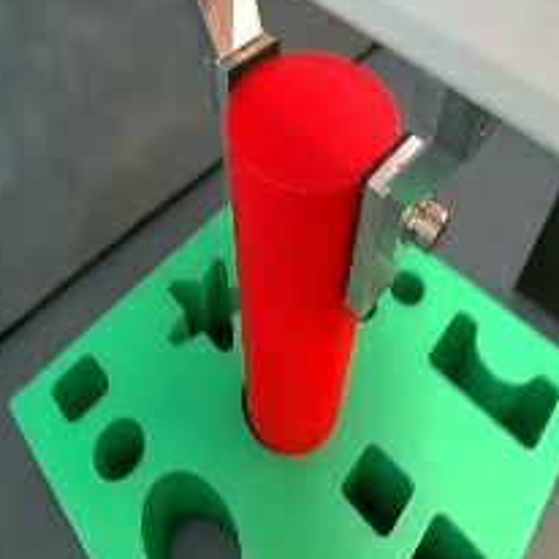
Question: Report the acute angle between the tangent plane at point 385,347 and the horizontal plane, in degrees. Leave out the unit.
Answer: 0

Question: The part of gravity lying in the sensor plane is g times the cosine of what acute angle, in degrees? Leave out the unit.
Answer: 48

